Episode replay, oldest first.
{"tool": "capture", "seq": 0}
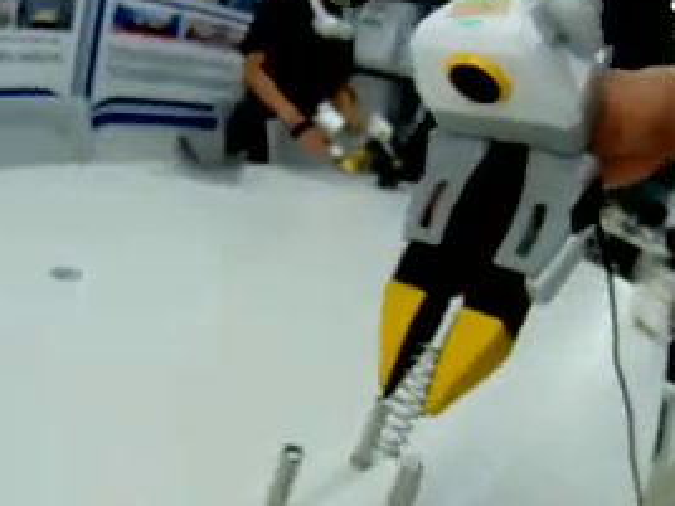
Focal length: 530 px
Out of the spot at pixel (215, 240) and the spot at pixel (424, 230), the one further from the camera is the spot at pixel (215, 240).
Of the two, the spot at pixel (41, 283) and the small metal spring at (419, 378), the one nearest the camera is the small metal spring at (419, 378).
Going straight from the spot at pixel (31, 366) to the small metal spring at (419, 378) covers 309 millimeters.
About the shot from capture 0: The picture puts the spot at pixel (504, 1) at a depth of 188 millimeters.
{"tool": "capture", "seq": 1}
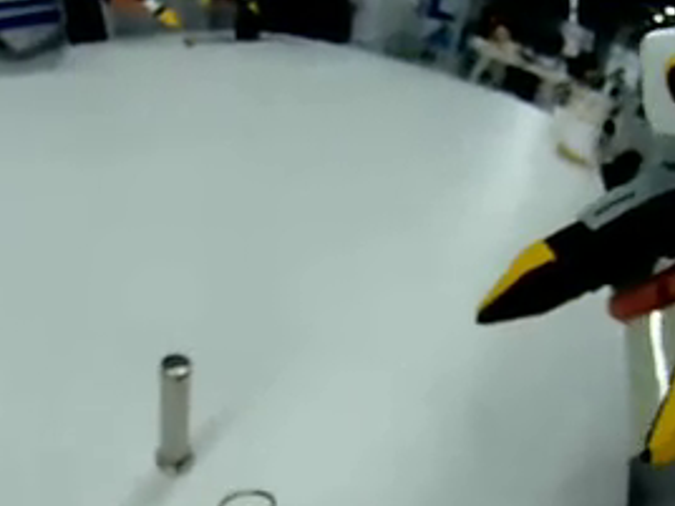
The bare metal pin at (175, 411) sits 192 millimeters from the camera.
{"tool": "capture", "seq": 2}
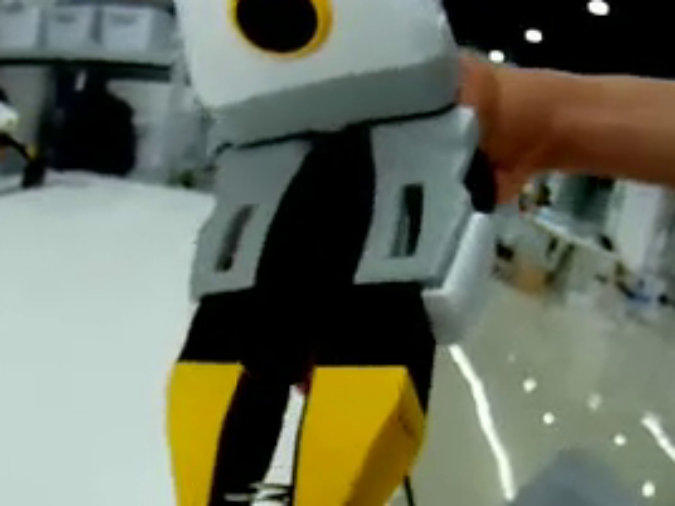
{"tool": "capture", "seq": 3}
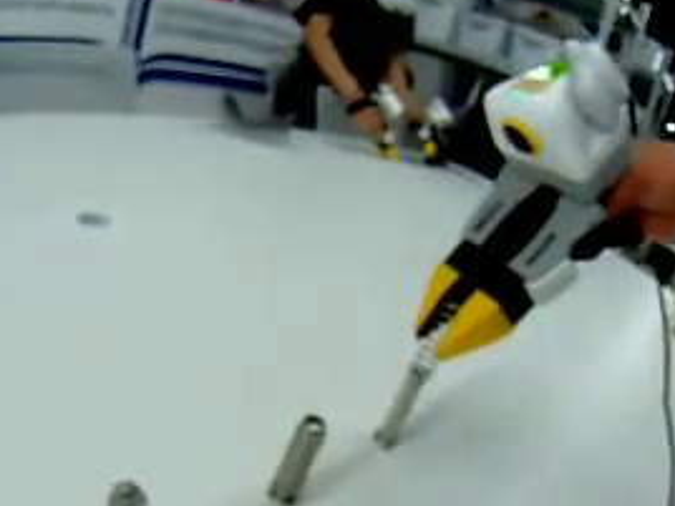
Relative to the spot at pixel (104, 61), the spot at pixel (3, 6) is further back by 593 millimeters.
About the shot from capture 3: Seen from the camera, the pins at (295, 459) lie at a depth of 255 millimeters.
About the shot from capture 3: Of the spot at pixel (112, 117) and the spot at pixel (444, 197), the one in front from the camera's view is the spot at pixel (112, 117).
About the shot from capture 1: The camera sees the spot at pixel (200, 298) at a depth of 322 millimeters.
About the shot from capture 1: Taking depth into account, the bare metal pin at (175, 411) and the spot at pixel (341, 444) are 90 millimeters apart.
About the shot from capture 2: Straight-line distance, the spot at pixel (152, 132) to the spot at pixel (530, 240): 4496 millimeters.
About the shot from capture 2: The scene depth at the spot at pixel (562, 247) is 5655 millimeters.
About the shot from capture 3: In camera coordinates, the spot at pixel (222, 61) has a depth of 2516 millimeters.
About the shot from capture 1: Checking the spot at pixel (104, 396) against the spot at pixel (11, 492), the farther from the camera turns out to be the spot at pixel (104, 396).
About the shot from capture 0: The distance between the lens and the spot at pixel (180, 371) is 419 millimeters.
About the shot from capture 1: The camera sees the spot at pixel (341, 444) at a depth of 245 millimeters.
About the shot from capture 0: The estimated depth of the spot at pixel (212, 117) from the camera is 2781 millimeters.
